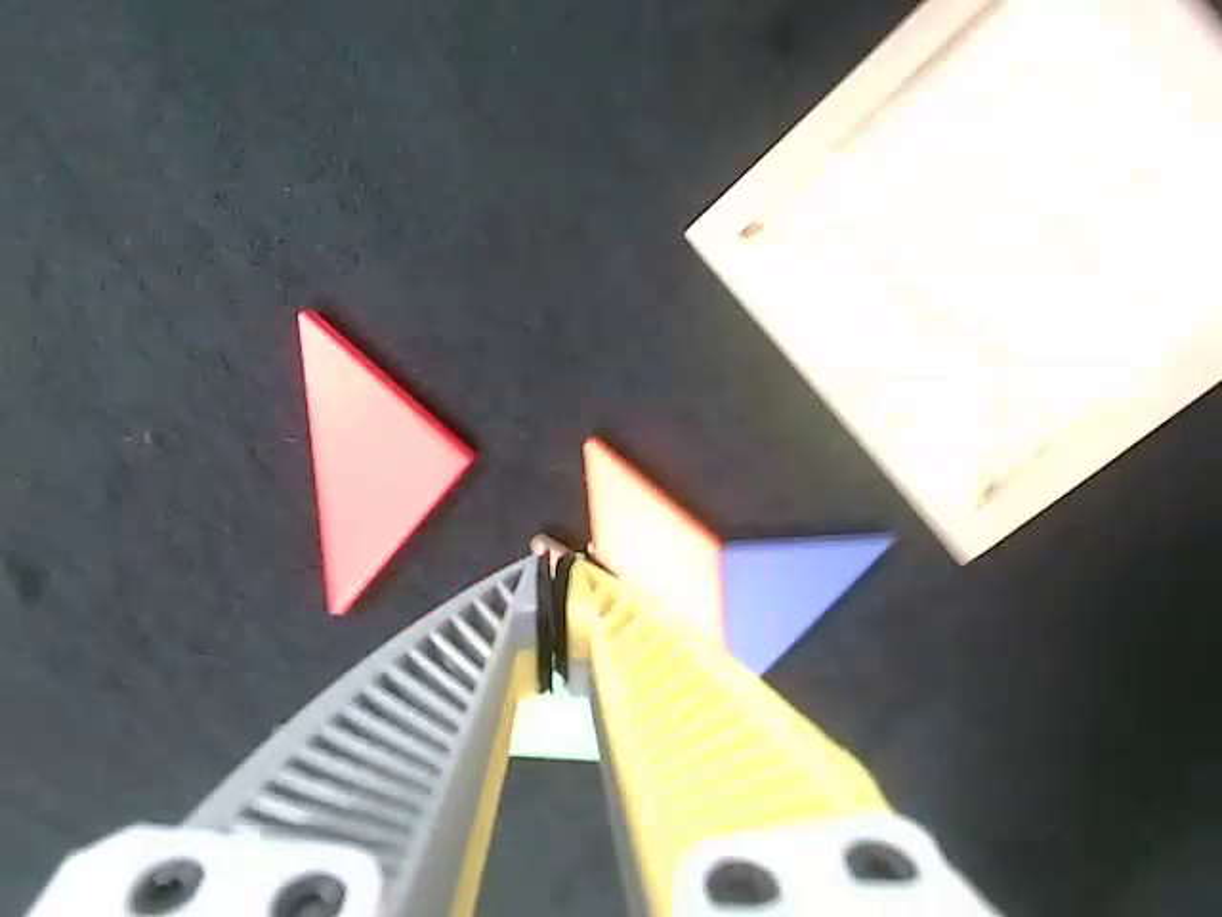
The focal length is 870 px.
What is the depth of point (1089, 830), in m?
0.253
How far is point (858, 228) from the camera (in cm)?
23.2
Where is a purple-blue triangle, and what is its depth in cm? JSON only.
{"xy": [793, 585], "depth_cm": 24.6}
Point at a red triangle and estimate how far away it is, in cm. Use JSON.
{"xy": [375, 461], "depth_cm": 26.2}
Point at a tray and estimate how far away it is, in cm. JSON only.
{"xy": [974, 270], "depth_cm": 22.9}
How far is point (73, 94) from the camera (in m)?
0.259
